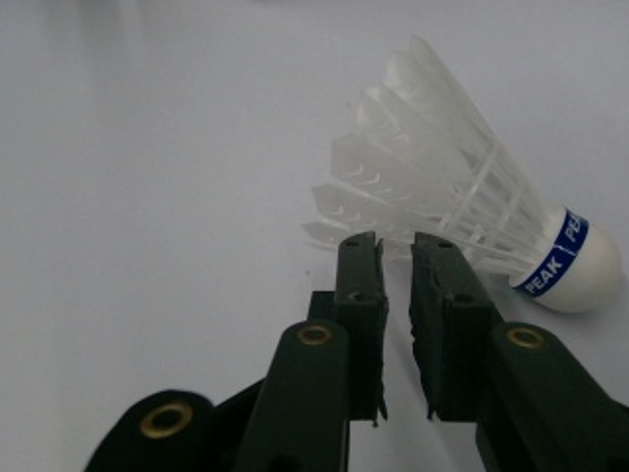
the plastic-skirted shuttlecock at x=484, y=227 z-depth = 110 mm
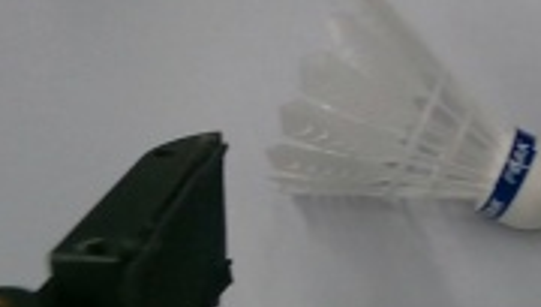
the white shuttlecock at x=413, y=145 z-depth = 164 mm
